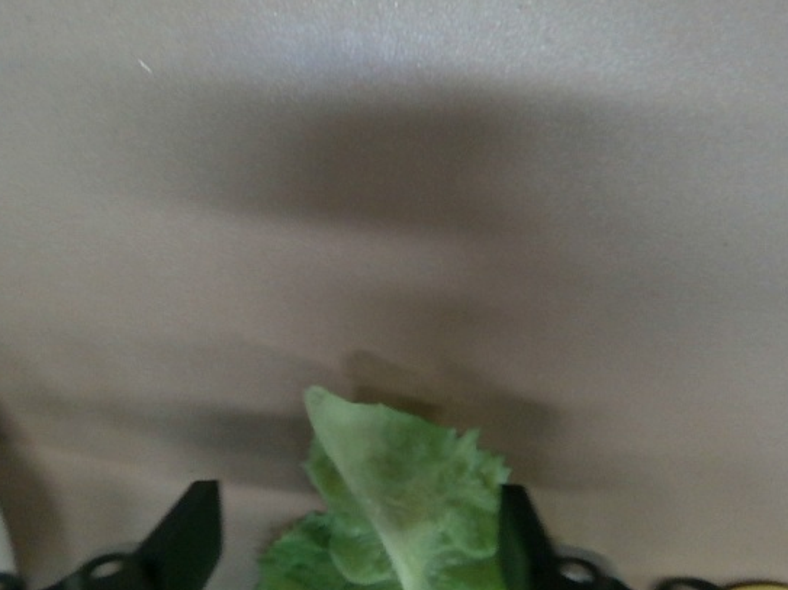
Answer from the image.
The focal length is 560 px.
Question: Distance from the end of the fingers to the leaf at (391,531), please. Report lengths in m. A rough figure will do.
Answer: 0.01 metres

